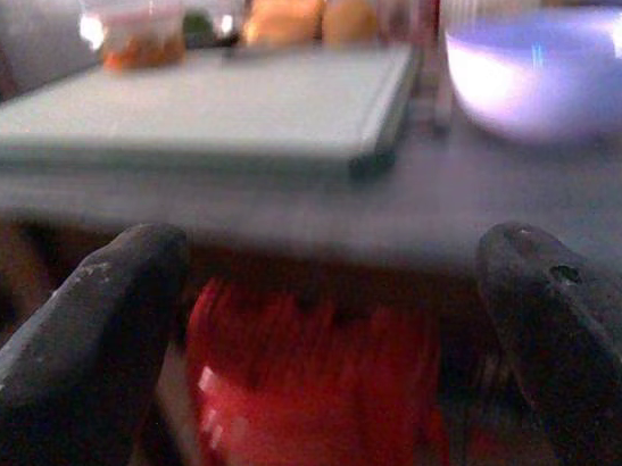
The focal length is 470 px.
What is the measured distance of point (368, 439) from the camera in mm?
475

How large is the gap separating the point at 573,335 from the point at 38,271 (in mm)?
377

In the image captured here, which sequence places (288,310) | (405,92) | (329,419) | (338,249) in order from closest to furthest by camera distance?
(338,249)
(405,92)
(329,419)
(288,310)

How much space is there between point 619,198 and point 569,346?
8.47 inches

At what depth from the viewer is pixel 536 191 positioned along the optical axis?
0.255 m

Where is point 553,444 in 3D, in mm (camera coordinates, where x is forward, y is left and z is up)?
(74, -39, -34)

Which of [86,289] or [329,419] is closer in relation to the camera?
[86,289]

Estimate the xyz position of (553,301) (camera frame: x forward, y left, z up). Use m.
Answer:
(0.072, -0.038, -0.011)

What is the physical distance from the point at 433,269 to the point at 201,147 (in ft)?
0.532

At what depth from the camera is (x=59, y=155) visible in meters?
0.316

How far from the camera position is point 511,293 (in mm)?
85

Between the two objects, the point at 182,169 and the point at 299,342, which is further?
the point at 299,342

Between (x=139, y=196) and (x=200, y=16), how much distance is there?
0.430 meters

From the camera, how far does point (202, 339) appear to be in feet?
1.897

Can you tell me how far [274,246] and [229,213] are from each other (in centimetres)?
3.8

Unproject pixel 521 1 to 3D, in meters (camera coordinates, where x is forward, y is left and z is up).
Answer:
(0.417, -0.193, 0.213)

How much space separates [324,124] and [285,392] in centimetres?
30.9

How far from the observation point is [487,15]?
0.418 meters

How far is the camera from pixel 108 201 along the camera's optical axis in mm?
286

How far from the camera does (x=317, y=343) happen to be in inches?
21.19

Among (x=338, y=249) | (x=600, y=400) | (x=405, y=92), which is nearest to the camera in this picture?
(x=600, y=400)

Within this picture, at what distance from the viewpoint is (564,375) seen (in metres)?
0.070

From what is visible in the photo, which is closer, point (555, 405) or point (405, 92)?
point (555, 405)
